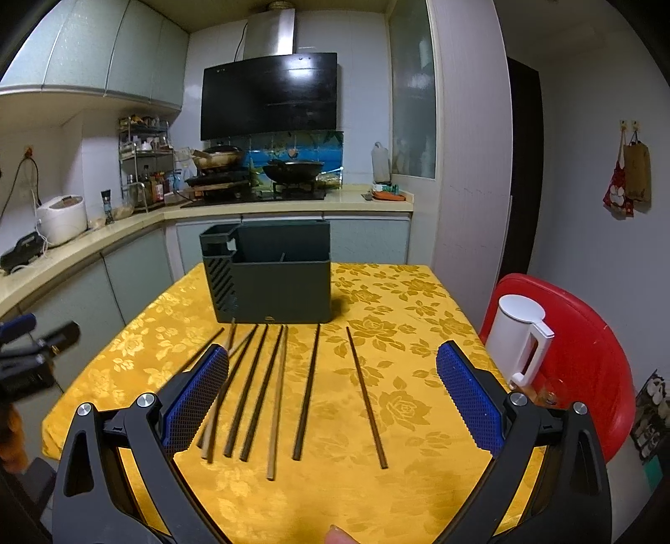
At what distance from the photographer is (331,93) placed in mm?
1213

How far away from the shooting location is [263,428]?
24.2 cm

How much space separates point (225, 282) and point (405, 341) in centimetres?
30.7

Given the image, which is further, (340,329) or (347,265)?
(347,265)

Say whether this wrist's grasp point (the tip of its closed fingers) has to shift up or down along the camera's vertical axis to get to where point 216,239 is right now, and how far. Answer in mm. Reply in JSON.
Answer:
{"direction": "up", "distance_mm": 91}

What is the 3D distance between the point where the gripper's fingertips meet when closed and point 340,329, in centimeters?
29.7

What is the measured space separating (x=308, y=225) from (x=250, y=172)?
1338 millimetres

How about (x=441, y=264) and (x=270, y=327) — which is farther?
(x=441, y=264)

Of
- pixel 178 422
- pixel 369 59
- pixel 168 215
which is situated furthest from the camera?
pixel 369 59

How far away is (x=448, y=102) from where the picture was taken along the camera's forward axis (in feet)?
2.127

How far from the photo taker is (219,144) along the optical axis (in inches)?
55.86

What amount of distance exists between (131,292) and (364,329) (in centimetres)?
100.2

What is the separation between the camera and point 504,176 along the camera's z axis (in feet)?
2.421

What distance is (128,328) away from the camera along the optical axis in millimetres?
386

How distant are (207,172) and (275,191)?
0.402 metres

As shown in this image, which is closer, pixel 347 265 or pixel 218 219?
pixel 347 265

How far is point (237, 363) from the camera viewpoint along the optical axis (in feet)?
1.096

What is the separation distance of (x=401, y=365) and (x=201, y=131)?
165.1 centimetres

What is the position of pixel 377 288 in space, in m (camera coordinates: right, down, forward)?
(0.098, 0.028, 0.562)

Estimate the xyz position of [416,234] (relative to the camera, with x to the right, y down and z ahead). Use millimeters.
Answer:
(351, -168, 1036)

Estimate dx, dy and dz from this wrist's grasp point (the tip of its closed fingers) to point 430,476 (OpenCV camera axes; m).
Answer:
(0.095, 0.160, 0.052)

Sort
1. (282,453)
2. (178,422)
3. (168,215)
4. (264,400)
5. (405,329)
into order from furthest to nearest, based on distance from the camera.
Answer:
(168,215), (405,329), (264,400), (282,453), (178,422)

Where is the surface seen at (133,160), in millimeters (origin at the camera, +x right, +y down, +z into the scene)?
(-1181, -685, 1081)

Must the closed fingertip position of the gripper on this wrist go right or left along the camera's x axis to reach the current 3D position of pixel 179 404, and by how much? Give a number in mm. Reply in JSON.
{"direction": "left", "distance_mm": 51}

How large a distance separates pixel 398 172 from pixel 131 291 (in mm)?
1462

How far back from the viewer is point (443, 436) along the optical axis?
22.4 centimetres

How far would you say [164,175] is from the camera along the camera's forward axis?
1331mm
